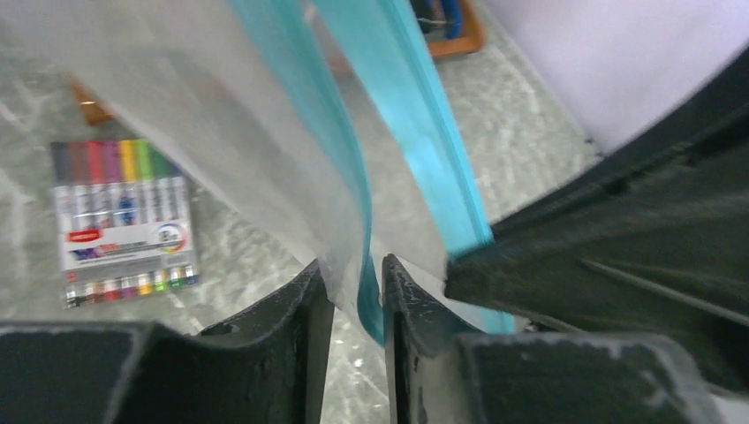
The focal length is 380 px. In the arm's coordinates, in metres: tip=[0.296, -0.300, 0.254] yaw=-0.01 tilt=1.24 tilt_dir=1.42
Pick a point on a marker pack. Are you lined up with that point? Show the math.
Marker pack: at (120, 196)
Going straight down, the gripper lands at: (357, 259)
Offset right in the image ≈ -0.138 m
Offset up in the image ≈ 0.085 m
Image right, in the arm's axes = (cos(yaw), sin(yaw)) = (cos(-0.01), sin(-0.01)) = (1.000, -0.010)
Image up, in the arm's axes = (-sin(yaw), cos(yaw)) = (0.010, 1.000)
Move = offset right · image right + offset up · image up = -0.138 · (1.000, -0.010) + 0.085 · (0.010, 1.000) = (-0.137, 0.086) m
New position = tip + move = (0.296, -0.300) + (-0.137, 0.086) = (0.159, -0.214) m
Length of the move = √((-0.137)² + 0.086²) = 0.162 m
Lined up (within 0.02 m)? 0.162 ≥ 0.02, so no
